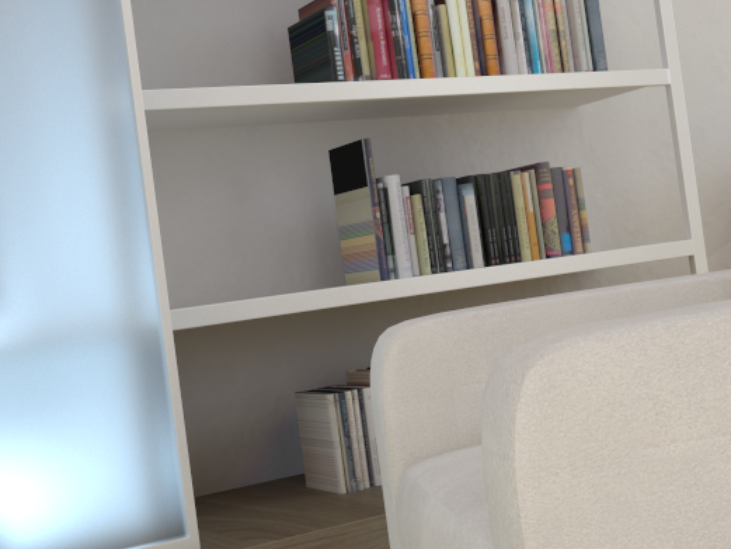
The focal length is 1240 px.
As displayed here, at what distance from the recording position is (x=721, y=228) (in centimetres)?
396

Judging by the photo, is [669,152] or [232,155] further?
[669,152]

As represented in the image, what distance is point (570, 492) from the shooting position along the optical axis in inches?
42.6

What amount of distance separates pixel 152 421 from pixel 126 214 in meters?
0.39

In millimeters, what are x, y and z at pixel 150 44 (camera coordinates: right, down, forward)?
(-534, -574, 3118)

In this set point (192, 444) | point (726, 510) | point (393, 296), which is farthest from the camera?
point (192, 444)

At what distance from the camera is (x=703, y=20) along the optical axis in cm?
398

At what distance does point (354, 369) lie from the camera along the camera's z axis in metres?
3.09

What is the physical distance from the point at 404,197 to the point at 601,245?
97 centimetres

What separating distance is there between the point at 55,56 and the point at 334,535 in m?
1.06

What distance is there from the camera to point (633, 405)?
3.58 ft

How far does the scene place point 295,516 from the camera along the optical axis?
2658mm

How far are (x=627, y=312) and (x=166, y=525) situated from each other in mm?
991

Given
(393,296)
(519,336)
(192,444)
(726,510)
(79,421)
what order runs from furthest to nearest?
(192,444)
(393,296)
(79,421)
(519,336)
(726,510)

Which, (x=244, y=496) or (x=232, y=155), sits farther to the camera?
(x=232, y=155)

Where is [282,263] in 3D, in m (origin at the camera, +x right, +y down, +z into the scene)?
(-0.21, -0.03, 3.25)

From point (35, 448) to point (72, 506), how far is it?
12cm

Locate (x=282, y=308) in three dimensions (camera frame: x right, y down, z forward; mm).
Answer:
(-180, 73, 2739)

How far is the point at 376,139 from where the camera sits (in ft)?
11.1

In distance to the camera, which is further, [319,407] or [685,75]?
[685,75]

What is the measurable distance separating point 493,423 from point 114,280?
1348 millimetres

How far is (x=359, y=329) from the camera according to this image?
334cm

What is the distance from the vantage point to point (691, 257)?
331 centimetres
